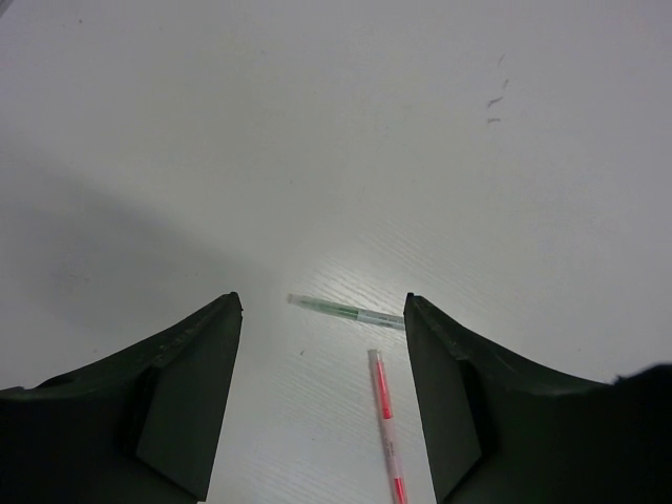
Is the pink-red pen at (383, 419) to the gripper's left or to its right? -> right
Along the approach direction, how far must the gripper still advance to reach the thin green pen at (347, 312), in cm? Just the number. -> 9.2
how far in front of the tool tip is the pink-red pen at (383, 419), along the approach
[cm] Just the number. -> 2.7
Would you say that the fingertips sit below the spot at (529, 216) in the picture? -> yes
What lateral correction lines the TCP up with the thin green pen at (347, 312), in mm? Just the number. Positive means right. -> 13
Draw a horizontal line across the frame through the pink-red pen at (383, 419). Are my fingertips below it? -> no
